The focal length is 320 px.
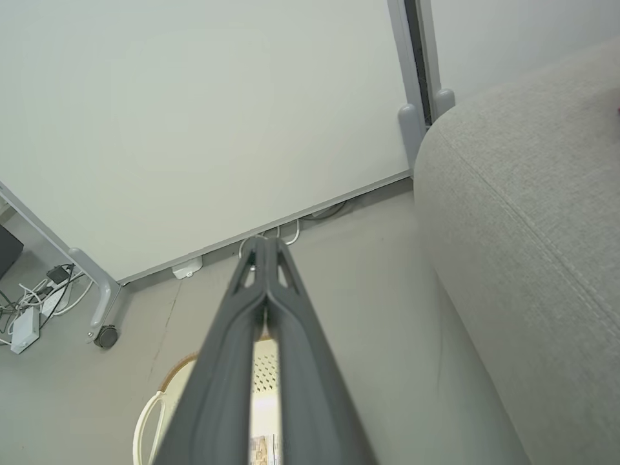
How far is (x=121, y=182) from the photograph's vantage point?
72.6cm

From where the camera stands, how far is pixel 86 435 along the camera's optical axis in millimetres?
647

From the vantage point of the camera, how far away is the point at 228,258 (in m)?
0.949

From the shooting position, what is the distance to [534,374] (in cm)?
26.2

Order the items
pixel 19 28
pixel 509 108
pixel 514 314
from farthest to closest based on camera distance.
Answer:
pixel 19 28 → pixel 509 108 → pixel 514 314

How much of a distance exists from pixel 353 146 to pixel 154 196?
50.7 centimetres

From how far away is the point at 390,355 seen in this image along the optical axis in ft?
1.904

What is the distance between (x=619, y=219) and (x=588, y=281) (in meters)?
0.049

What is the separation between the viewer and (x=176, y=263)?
910 millimetres

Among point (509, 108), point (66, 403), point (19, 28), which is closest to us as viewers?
point (509, 108)

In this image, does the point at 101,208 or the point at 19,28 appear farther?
the point at 101,208

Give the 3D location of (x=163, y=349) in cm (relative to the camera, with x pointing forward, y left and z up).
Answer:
(76.3, 37.4, -29.8)

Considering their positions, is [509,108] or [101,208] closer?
[509,108]

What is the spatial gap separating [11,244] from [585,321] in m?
2.544

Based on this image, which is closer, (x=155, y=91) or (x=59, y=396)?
(x=155, y=91)

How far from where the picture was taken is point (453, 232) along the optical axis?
14.72 inches

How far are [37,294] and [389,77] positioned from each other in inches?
58.84

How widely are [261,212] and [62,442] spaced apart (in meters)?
0.731

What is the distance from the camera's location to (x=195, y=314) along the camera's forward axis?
2.674ft

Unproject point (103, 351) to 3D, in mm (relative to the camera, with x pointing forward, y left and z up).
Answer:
(835, 594, -343)

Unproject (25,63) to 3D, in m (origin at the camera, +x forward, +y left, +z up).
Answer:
(0.539, 0.563, 0.338)

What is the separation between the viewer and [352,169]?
0.795 m

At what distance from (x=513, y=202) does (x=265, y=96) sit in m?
0.523
